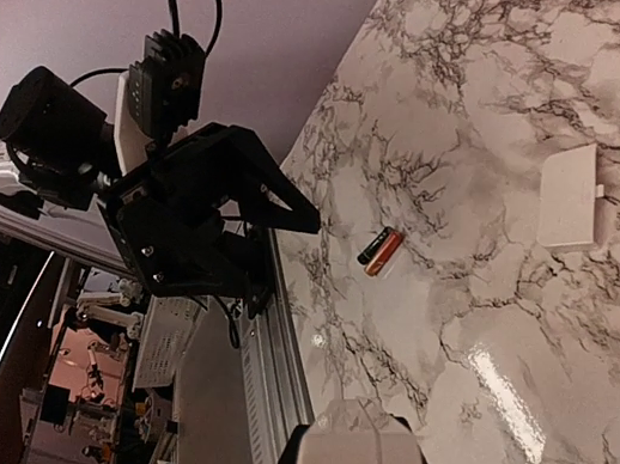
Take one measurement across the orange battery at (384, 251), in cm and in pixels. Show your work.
Physical span ~ 4.3 cm
Opposite edges: (369, 274), (399, 232)
Span in pixels = sqrt((399 - 369)**2 + (274 - 232)**2) = 52 px
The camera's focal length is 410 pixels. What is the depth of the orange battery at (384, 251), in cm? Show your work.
Distance = focal length * physical span / span in pixels = 410 * 4.3 / 52 = 33.9 cm
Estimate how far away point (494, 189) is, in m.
0.252
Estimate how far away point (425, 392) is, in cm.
24.3
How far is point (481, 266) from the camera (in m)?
0.240
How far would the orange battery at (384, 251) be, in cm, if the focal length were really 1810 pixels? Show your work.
Distance = focal length * physical span / span in pixels = 1810 * 4.3 / 52 = 149.7 cm
